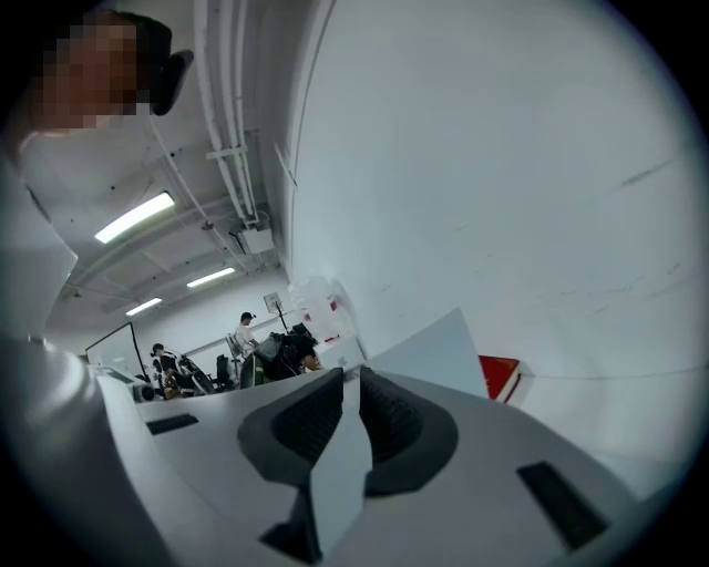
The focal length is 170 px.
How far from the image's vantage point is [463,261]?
0.329 metres

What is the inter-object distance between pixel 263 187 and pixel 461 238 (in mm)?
3006

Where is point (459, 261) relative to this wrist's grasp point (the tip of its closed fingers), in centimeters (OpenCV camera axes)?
(24.7, -10.6, 23.2)

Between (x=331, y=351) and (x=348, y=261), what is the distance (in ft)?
1.963

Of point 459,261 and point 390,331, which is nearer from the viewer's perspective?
point 459,261

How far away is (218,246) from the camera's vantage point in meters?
2.971

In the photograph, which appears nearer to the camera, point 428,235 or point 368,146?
point 428,235

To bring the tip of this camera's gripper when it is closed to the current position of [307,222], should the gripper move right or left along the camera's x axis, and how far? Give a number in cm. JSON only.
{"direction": "left", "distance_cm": 35.8}

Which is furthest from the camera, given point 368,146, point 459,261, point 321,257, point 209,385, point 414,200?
point 209,385

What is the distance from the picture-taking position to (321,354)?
1.022 m

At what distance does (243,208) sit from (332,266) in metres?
1.893

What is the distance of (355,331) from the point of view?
3.741 feet

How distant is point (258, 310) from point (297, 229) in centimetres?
390.7

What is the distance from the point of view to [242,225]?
8.163 feet

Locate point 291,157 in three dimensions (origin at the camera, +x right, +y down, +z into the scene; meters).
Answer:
(-0.471, -0.987, 1.063)

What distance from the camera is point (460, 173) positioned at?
0.260 metres

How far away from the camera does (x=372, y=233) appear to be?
23.29 inches

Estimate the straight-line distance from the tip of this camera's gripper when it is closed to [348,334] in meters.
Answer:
1.070

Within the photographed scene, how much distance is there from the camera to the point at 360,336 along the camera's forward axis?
107.0cm

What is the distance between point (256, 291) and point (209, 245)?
2.121m

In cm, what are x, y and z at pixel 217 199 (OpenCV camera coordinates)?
(-210.3, -133.1, 200.4)

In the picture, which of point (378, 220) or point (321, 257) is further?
point (321, 257)

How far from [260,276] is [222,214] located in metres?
2.747

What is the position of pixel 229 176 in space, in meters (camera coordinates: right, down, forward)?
(-1.301, -1.152, 1.340)

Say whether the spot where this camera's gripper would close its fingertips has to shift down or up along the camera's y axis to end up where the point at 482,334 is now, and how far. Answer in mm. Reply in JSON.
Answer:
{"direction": "down", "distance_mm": 66}

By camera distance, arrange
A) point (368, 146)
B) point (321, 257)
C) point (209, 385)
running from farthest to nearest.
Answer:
point (209, 385) > point (321, 257) > point (368, 146)

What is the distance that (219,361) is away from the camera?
350.9cm
